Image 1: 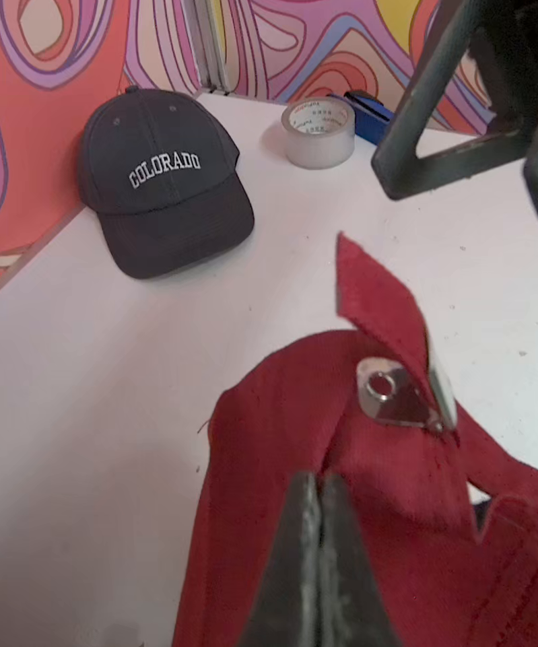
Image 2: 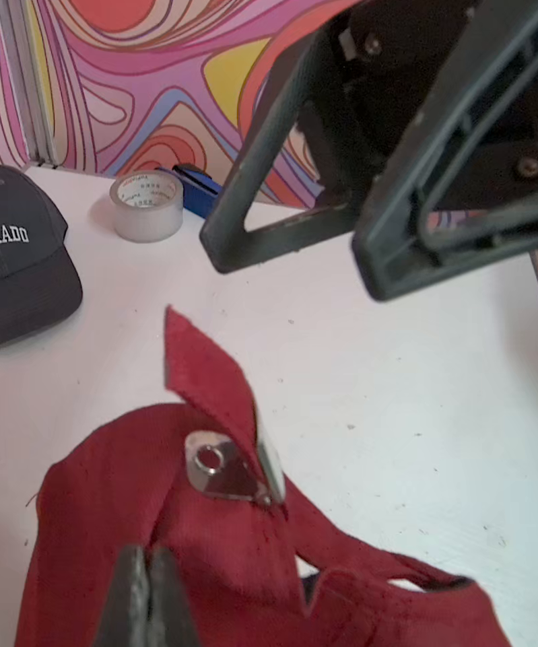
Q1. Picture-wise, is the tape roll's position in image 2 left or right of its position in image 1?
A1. Left.

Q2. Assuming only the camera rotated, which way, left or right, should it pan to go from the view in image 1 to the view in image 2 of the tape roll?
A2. Right.

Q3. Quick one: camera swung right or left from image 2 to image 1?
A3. Left.

